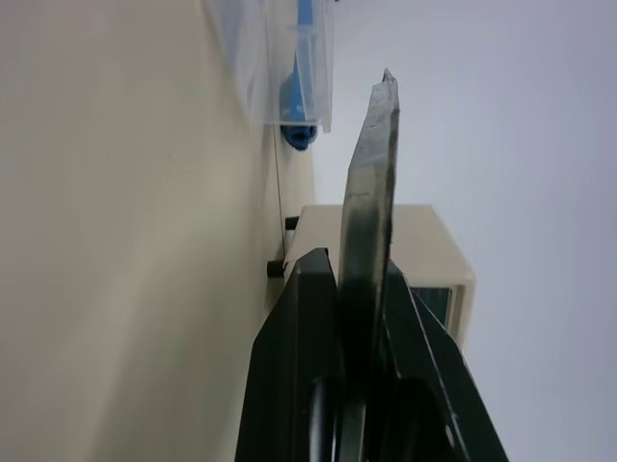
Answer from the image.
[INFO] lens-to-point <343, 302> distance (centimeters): 6.7
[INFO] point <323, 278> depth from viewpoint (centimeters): 7.8
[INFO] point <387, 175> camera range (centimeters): 6.2
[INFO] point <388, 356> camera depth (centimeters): 6.0
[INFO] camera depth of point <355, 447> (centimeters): 6.5
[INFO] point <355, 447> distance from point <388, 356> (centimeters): 1.8
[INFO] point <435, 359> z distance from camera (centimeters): 6.1
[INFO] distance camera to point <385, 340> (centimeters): 6.2
